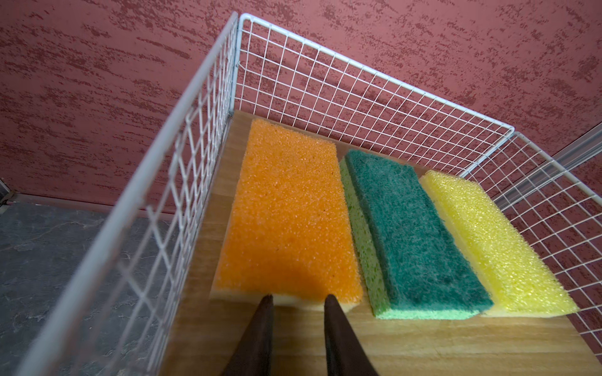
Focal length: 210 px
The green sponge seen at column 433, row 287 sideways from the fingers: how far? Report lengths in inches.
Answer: I'd say 3.0 inches right.
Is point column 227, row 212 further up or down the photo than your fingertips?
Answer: Point column 227, row 212 is further up in the photo.
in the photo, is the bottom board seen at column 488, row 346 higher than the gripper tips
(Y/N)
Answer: N.
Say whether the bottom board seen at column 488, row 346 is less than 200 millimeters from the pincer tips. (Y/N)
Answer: Y
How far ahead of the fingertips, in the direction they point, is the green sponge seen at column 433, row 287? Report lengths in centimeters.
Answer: Around 1.9 centimeters to go.
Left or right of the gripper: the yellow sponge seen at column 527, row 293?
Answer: For the yellow sponge seen at column 527, row 293, it's right.
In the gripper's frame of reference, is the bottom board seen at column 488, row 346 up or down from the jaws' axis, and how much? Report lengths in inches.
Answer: In gripper coordinates, the vertical correction needed to align with the bottom board seen at column 488, row 346 is 2.2 inches down.
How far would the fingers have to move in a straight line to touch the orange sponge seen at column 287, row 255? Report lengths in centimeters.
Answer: About 2.2 centimeters from the orange sponge seen at column 287, row 255.
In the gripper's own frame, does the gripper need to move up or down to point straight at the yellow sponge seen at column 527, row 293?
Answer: To aim directly at the yellow sponge seen at column 527, row 293, the end effector must shift, in its own frame, down.
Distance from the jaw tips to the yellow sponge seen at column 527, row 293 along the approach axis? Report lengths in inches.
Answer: I'd say 1.3 inches.
